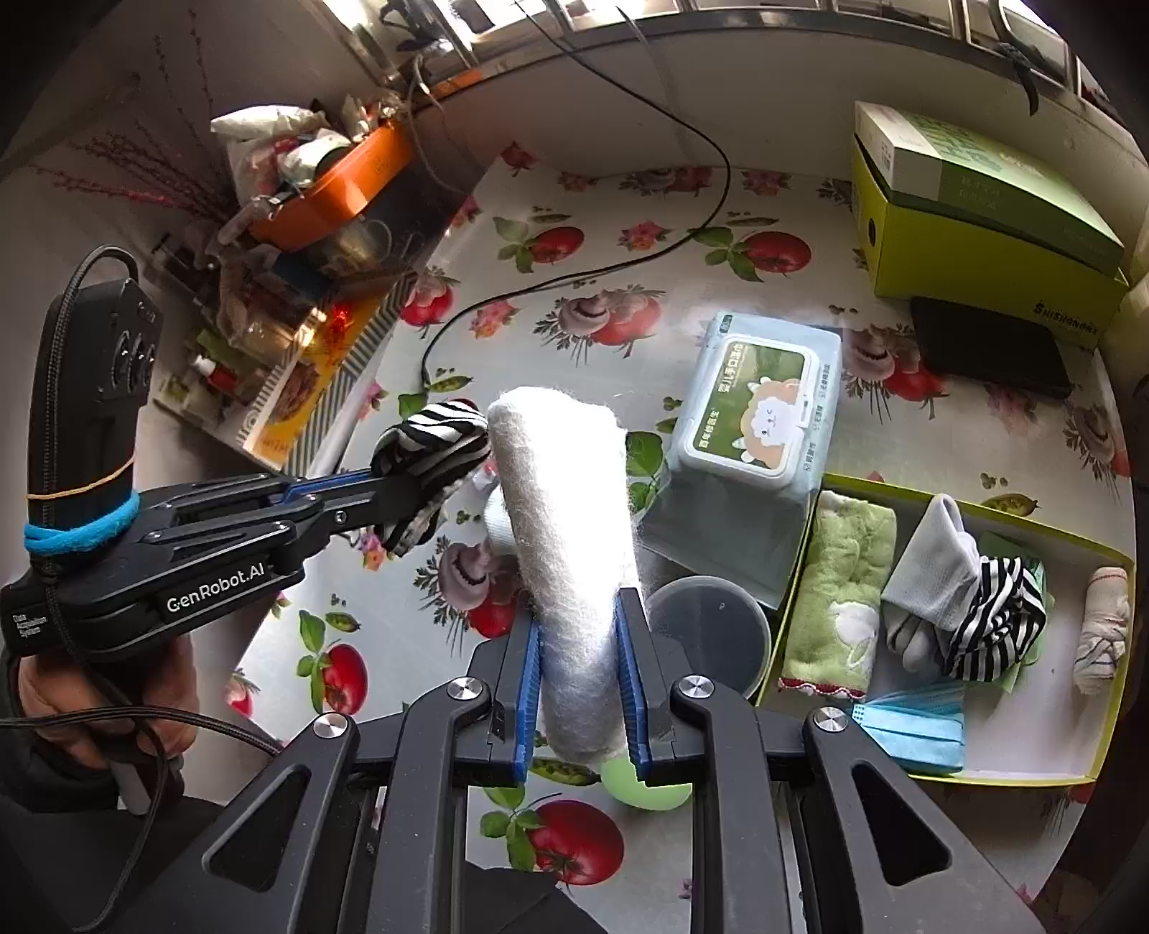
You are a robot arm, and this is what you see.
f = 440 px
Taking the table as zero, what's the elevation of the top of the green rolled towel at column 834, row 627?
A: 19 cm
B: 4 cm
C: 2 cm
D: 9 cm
B
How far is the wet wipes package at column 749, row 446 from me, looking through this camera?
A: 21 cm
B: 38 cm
A
